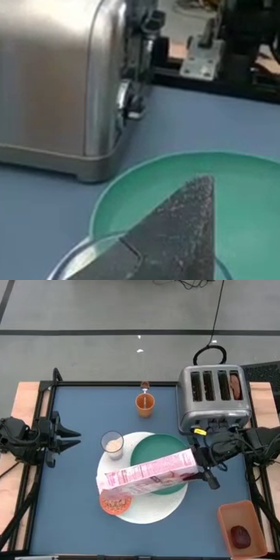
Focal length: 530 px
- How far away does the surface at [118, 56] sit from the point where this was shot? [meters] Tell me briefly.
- The surface at [118, 56] sits about 0.531 m away.
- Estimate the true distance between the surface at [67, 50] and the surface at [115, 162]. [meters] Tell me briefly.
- Just about 0.139 m.
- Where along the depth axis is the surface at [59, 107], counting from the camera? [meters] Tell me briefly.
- About 0.534 m from the camera.
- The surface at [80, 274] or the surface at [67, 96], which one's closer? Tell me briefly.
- The closer one is the surface at [80, 274].
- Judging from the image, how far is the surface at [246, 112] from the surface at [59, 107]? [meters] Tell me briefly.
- About 0.305 m apart.
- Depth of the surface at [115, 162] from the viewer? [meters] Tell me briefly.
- Roughly 0.580 m.
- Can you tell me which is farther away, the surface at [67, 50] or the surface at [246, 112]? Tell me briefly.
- The more distant is the surface at [246, 112].
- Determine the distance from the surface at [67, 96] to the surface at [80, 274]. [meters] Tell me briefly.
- Close to 0.464 m.
